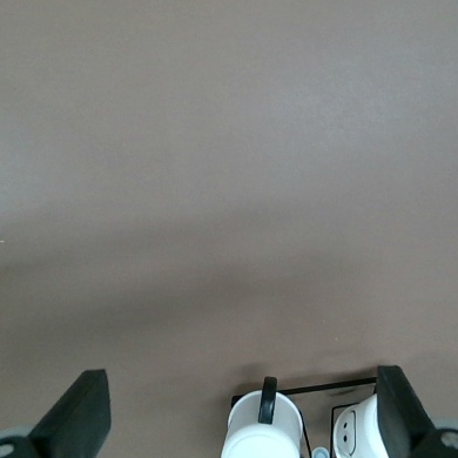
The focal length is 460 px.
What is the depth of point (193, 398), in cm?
64.5
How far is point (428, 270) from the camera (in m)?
0.610
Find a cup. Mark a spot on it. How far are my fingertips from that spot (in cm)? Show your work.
Where the fingertips would meet: at (244, 375), depth ≈ 16.4 cm
Cup: at (264, 425), depth ≈ 49.7 cm
Ahead = object depth - fingertip depth = 49.7 - 16.4 = 33.3 cm
Right of the fingertips ≈ 0.0 cm
Down from the fingertips ≈ 17.8 cm
Total distance = sqrt(ahead^2 + right^2 + down^2) = sqrt(33.3^2 + 0.0^2 + 17.8^2) = 37.8 cm
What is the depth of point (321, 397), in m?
0.640
